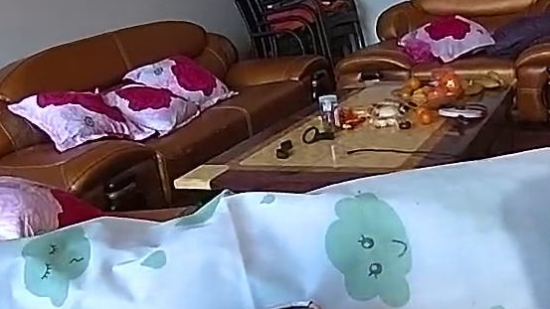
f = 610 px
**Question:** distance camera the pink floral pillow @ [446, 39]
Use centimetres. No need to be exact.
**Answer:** 338 centimeters

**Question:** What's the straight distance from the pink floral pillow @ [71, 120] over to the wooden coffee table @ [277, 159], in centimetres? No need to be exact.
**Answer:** 104 centimeters

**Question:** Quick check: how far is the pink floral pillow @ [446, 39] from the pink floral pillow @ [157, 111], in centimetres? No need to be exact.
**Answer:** 175 centimeters

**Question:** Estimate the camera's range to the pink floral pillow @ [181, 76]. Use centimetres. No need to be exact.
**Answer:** 312 centimeters

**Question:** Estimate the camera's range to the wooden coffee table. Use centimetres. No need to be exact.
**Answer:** 180 centimeters

